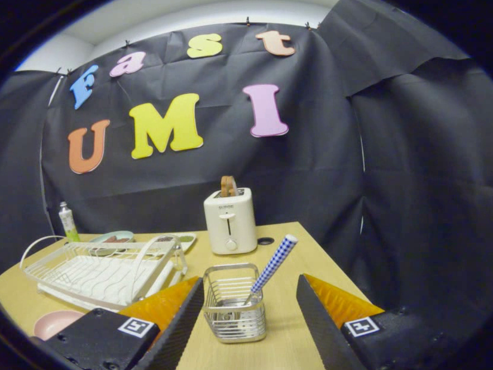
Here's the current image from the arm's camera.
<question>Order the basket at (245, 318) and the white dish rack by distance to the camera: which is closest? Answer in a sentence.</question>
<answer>Between the basket at (245, 318) and the white dish rack, the one closer to the camera is the basket.</answer>
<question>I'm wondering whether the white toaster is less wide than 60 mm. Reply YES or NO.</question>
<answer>NO</answer>
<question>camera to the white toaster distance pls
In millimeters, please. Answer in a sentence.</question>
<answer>From the lens, the white toaster is about 459 mm away.</answer>
